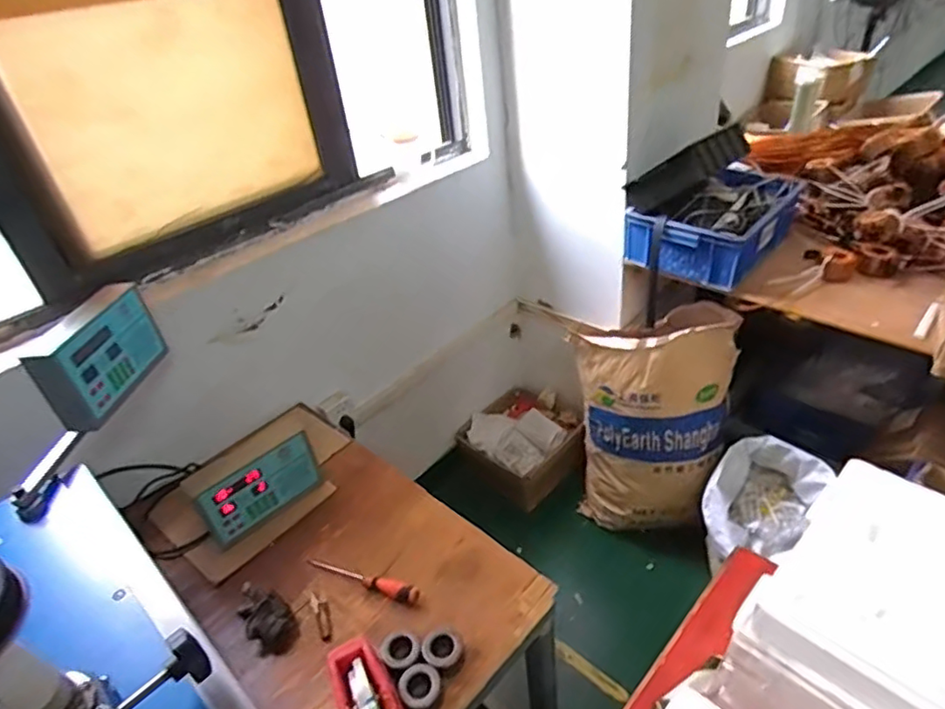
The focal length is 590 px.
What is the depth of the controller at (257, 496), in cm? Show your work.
Edges: (206, 525), (315, 456)
Physical span ~ 24.4 cm
Span in the image = sqrt((315 - 206)**2 + (525 - 456)**2) = 129 px
Distance from the camera = focal length * physical span / span in the image = 590 * 24.4 / 129 = 111.6 cm
